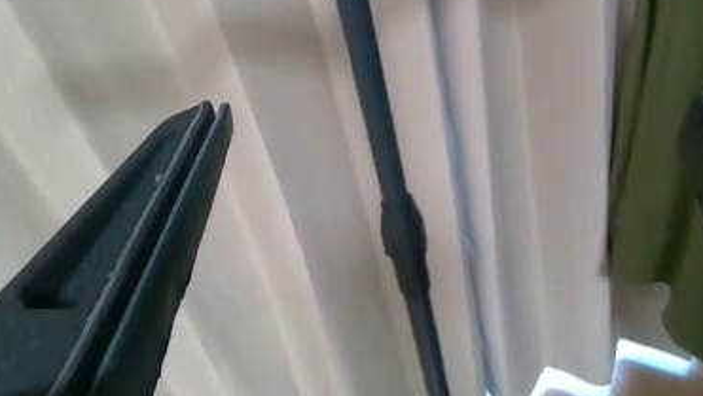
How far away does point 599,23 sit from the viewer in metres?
0.572

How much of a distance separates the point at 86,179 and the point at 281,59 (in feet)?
0.805

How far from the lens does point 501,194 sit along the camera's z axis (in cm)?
73.3

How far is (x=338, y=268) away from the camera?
0.793 meters

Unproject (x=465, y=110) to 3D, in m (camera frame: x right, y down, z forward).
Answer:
(0.124, -0.095, 0.657)

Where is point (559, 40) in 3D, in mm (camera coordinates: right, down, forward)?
(213, -160, 603)

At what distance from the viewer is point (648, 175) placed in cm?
60.7

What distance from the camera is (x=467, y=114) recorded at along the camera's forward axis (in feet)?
2.167

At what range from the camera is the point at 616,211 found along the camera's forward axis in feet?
2.268

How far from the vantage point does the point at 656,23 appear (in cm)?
51.5

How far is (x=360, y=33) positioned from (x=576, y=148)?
15.11 inches

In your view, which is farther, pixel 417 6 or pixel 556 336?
pixel 556 336

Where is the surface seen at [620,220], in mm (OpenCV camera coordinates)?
(311, 27, 691)

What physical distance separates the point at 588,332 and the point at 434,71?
1.587 feet

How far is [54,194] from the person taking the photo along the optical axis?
2.202ft

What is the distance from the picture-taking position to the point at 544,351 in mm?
940

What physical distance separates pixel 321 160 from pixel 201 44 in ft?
0.592

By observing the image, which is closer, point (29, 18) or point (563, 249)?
point (29, 18)

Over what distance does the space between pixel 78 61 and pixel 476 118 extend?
397 millimetres

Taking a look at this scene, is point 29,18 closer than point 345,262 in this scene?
Yes

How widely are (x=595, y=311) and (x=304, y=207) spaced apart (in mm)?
429
